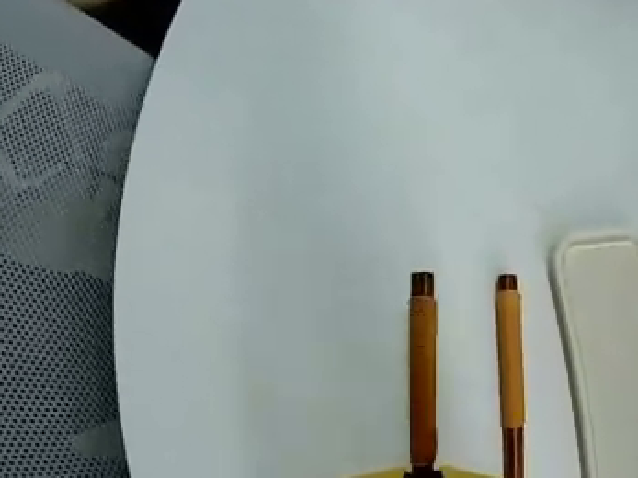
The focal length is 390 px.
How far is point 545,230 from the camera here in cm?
15.2

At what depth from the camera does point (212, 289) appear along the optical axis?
0.175 meters

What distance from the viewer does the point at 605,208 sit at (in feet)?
0.489

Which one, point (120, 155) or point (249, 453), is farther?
point (120, 155)

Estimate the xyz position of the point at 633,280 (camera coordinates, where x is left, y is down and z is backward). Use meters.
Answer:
(-0.139, 0.014, -0.132)

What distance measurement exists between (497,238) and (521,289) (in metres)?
0.025

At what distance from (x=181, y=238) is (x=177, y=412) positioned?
0.275 feet

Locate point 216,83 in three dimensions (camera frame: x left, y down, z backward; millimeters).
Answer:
(70, -100, -231)

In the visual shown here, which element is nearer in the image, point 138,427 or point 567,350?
point 567,350

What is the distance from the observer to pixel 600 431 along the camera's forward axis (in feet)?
0.368

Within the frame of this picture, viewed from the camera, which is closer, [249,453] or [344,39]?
[249,453]

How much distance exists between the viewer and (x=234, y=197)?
0.192 metres

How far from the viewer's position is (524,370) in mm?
131

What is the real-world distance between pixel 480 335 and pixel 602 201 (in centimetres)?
9.3

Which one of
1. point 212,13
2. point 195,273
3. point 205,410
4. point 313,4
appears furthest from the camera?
point 212,13

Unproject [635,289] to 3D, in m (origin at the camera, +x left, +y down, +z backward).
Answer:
(-0.139, 0.018, -0.130)

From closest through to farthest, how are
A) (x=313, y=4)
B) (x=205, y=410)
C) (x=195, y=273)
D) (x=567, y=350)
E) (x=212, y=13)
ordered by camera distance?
1. (x=567, y=350)
2. (x=205, y=410)
3. (x=195, y=273)
4. (x=313, y=4)
5. (x=212, y=13)

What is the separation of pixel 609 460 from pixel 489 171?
0.143 meters

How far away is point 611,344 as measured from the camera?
12.4 cm

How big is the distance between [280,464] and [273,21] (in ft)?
0.883

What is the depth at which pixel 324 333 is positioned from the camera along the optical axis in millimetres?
156

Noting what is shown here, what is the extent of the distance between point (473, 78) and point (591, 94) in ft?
0.236

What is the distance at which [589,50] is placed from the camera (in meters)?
0.190
